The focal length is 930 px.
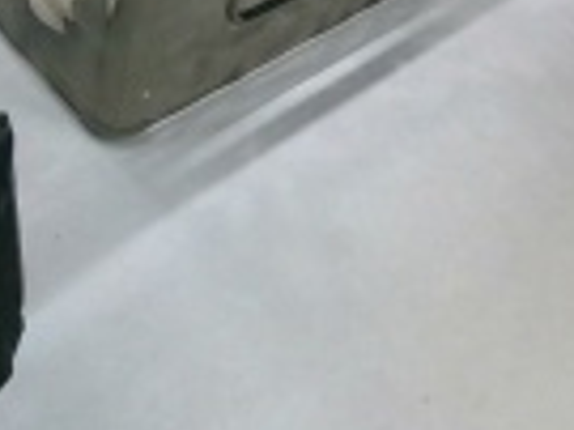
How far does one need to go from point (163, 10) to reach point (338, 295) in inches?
3.35

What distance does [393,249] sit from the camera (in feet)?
0.837

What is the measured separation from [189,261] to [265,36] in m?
0.070

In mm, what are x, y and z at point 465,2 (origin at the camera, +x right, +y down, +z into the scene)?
(64, -76, 324)

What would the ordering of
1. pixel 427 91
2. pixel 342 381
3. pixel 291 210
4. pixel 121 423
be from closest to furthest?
pixel 121 423, pixel 342 381, pixel 291 210, pixel 427 91

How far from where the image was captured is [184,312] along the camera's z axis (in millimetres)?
228

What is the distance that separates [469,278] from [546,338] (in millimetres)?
25

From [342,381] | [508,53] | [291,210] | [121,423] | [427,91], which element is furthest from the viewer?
[508,53]

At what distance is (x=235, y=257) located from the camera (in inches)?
9.47

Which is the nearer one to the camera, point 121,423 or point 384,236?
point 121,423

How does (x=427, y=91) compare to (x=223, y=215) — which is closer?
(x=223, y=215)

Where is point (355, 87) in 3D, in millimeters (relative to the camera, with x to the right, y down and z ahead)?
(21, -40, 286)

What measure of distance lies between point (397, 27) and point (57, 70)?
11.9 cm

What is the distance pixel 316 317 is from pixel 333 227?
28mm

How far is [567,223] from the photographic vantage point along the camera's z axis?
0.276m

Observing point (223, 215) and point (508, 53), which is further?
point (508, 53)

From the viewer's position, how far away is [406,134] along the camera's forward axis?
280mm

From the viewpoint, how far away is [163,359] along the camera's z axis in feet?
0.722

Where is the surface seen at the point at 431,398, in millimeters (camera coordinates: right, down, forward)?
(35, 44, 232)

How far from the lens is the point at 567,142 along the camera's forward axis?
29.6 cm

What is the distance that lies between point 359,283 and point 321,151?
43mm

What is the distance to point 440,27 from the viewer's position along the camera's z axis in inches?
12.30

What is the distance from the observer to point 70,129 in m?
0.249
